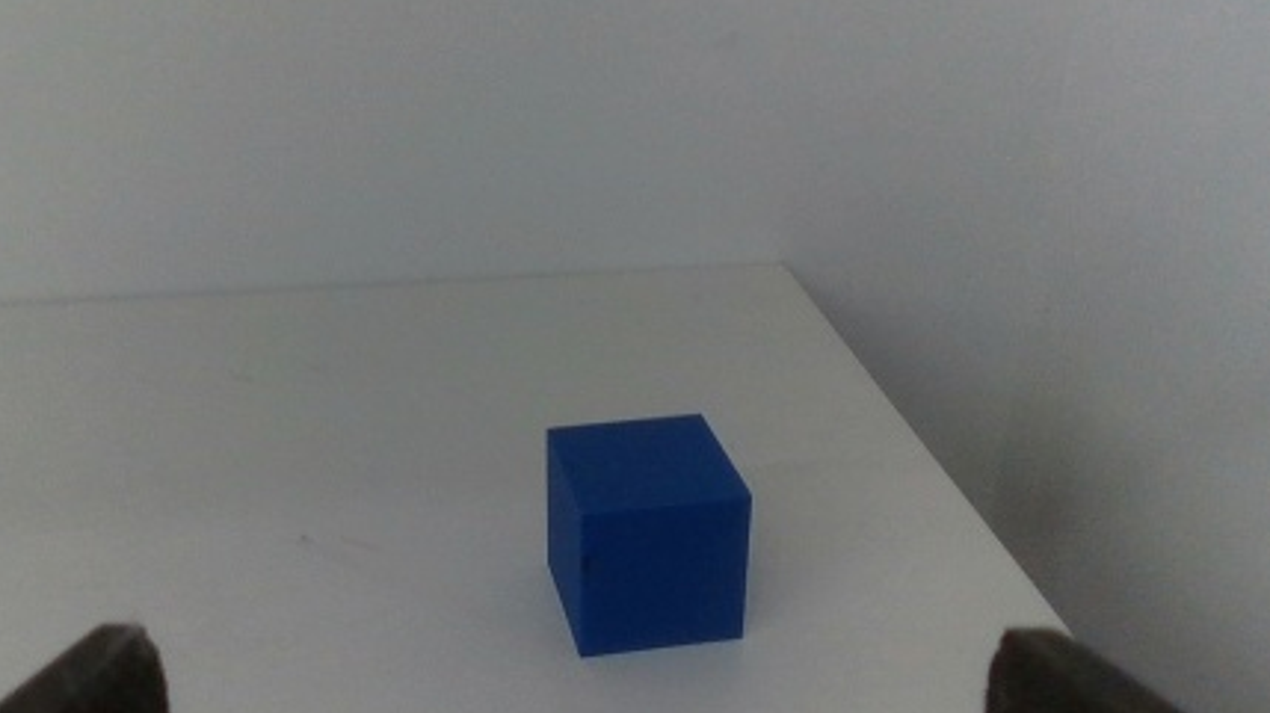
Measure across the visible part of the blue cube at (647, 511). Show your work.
True span ≈ 6.8 cm
Edges: (639, 422), (661, 646)
Apparent span = √((661 - 639)² + (646 - 422)²) = 225 px
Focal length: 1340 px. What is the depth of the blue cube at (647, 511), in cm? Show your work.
Distance from the camera = focal length × true span / apparent span = 1340 × 6.8 / 225 = 40.5 cm
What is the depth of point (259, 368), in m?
0.580
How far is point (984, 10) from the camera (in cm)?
64.0
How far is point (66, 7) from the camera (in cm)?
59.1
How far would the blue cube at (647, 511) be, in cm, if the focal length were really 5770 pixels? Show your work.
Distance from the camera = focal length × true span / apparent span = 5770 × 6.8 / 225 = 174.4 cm
